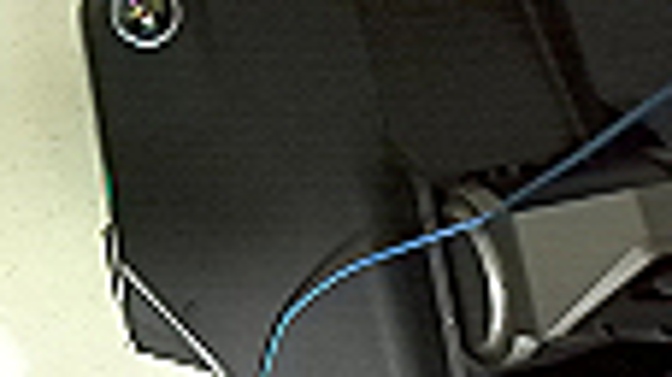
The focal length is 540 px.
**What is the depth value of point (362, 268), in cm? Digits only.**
39.7

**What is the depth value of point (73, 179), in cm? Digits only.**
64.9

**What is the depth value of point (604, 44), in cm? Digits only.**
49.6

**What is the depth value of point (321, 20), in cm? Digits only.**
44.2

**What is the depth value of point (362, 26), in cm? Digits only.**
44.8

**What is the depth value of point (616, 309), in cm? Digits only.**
29.6

